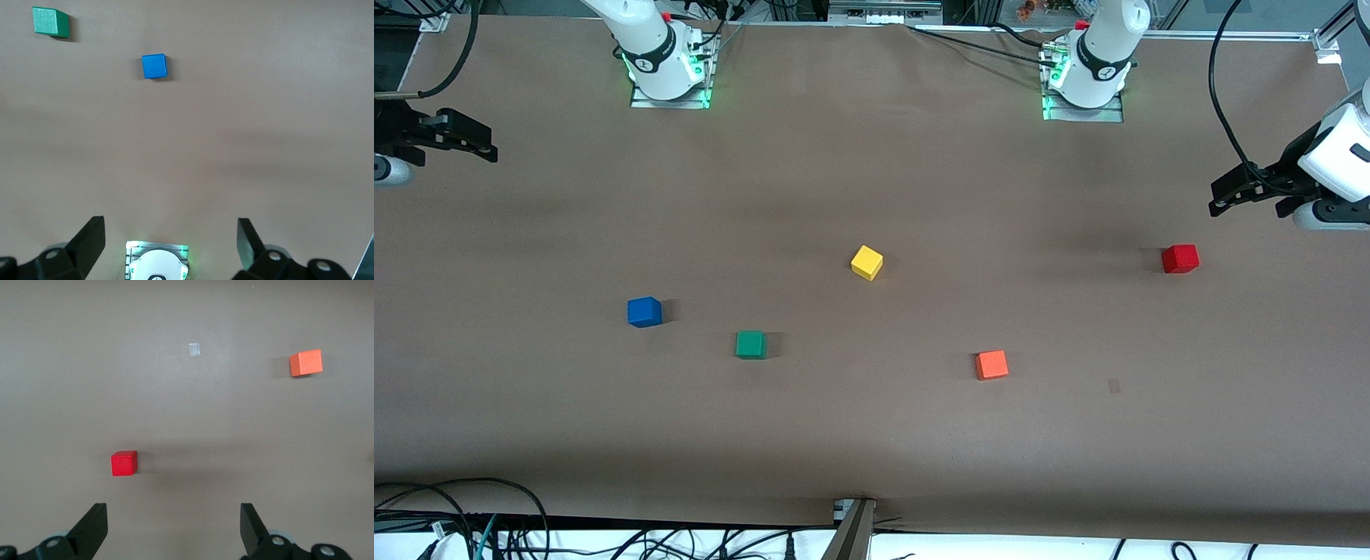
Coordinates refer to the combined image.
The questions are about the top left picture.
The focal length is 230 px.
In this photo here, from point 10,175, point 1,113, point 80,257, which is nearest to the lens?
point 80,257

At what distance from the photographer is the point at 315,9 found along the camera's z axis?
1.683 ft

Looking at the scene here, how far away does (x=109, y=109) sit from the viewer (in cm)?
57.3

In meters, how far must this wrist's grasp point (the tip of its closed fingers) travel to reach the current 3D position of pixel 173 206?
0.52

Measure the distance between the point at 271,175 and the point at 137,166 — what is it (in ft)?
1.23

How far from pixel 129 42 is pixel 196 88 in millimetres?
190

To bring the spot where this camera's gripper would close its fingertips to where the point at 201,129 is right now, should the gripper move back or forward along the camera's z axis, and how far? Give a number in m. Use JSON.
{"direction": "forward", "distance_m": 0.431}

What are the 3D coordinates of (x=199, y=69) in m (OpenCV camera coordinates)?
(0.025, -0.173, 0.548)

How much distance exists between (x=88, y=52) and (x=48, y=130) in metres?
0.23

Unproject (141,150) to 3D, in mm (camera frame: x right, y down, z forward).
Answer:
(-126, 25, 609)

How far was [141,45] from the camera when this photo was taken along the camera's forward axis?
52.9cm

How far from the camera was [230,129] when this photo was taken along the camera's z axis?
59.6 centimetres

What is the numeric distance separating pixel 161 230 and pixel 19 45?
609mm

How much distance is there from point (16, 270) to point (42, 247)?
76.1 cm

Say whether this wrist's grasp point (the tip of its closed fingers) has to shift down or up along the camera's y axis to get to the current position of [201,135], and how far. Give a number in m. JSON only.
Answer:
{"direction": "up", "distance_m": 0.074}

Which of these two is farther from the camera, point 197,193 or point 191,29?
point 197,193

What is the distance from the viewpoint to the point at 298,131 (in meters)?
0.60

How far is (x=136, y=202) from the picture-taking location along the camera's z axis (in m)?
0.66

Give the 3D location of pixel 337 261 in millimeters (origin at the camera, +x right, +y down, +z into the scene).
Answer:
(494, 398, 740)

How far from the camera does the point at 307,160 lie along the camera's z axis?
62.7 cm

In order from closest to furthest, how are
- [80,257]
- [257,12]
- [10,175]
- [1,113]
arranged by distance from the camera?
[80,257] → [257,12] → [1,113] → [10,175]

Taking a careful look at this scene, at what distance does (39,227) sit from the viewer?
0.68 metres

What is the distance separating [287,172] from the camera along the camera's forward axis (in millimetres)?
637

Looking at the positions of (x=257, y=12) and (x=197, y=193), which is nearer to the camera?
(x=257, y=12)

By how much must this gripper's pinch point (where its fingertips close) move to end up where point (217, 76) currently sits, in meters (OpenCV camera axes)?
(0.081, -0.218, 0.390)

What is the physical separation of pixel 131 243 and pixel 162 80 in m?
0.51
